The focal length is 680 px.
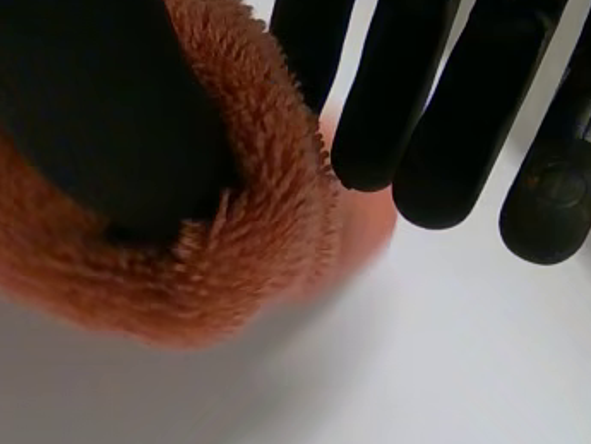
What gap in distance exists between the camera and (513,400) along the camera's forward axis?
0.332 m

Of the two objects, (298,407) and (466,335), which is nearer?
(298,407)

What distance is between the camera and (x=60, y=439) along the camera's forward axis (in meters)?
0.164

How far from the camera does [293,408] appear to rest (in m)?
0.223

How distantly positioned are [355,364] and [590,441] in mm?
195

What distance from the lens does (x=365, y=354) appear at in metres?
0.267

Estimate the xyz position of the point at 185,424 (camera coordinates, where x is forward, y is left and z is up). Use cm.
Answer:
(19.1, 3.1, -5.7)

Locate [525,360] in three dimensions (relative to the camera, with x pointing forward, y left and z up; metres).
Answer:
(0.369, -0.129, -0.078)

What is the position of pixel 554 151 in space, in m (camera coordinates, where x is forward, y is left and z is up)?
(0.117, -0.046, 0.012)

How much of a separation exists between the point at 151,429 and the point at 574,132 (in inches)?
5.16

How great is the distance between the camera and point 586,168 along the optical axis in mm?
115

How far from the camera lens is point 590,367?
43.8cm

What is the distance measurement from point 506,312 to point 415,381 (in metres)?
0.131

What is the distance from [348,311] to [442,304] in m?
0.080

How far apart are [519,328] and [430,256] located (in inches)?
3.18

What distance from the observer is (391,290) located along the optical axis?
1.014 feet

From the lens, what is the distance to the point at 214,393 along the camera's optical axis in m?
0.204

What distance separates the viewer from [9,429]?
0.158 metres

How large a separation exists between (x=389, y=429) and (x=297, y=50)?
15.9 centimetres
